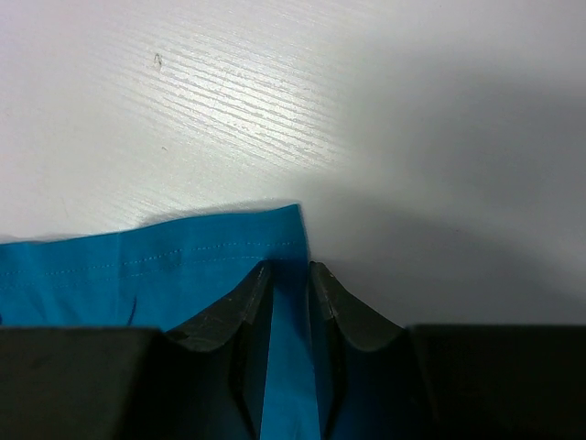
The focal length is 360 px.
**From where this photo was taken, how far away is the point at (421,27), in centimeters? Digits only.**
11.9

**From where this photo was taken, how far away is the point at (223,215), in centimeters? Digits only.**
14.4

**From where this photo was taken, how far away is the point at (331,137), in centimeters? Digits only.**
13.2

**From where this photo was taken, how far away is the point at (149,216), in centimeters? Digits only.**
15.0

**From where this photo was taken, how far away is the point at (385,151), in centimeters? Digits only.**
13.1

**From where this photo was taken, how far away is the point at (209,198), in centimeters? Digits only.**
14.5

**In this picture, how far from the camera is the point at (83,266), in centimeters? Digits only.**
15.9

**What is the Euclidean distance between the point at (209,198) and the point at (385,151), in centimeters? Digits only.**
7.0

